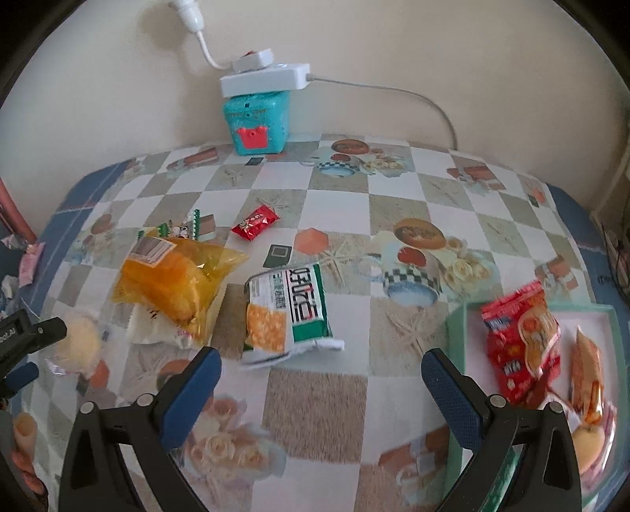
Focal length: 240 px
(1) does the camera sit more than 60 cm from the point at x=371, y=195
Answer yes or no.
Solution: no
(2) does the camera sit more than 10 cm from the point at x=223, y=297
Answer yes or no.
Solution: yes
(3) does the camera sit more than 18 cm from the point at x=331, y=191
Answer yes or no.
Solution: yes
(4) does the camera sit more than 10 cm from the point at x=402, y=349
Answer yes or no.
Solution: yes
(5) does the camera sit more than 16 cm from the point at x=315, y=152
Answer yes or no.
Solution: yes
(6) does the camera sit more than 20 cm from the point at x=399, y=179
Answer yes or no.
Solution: yes
